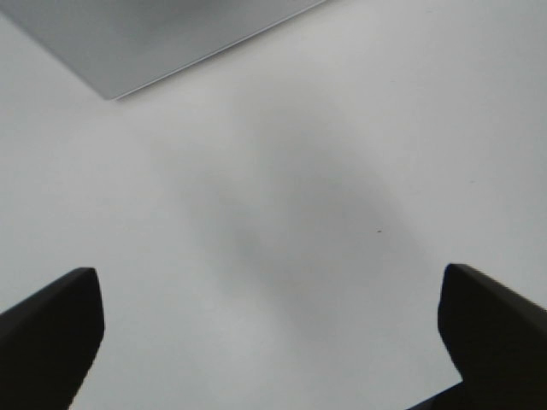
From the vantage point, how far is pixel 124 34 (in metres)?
0.280

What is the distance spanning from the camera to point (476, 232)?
345mm

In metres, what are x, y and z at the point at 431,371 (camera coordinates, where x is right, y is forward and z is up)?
(0.123, 0.329, -0.143)

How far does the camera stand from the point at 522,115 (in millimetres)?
360

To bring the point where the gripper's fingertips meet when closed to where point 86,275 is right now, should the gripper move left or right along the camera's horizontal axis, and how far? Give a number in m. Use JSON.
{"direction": "left", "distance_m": 0.048}

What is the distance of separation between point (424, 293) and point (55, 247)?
0.301 meters

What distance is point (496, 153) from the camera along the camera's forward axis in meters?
0.355

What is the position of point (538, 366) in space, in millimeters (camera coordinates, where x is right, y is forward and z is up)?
(51, 82, -35)

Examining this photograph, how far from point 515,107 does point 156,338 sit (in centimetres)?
35.3

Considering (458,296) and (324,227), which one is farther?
(324,227)

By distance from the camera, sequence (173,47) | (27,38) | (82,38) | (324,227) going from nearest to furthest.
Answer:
(82,38) → (173,47) → (324,227) → (27,38)

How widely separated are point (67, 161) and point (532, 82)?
403 mm

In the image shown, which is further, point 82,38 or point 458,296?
point 82,38

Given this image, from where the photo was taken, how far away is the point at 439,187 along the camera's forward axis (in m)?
0.352

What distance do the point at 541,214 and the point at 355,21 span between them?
0.225 metres

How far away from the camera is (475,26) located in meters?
0.374

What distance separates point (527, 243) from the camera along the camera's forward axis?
34.3 cm

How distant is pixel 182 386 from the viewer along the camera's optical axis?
0.329 m

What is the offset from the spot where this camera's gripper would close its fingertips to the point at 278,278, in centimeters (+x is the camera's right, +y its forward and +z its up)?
(0.5, 22.1, -4.2)

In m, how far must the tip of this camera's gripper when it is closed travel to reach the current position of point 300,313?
0.228

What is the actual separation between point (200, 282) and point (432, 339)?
188 mm

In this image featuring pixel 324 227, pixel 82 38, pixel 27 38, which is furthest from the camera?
pixel 27 38

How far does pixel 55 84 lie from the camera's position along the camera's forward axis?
1.219 ft

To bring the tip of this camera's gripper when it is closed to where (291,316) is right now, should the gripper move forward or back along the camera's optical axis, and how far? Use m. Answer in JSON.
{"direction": "forward", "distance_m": 0.216}

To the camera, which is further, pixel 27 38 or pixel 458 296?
pixel 27 38

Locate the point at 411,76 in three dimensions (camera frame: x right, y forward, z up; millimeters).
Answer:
(121, 368, 96)

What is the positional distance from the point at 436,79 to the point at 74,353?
1.149ft
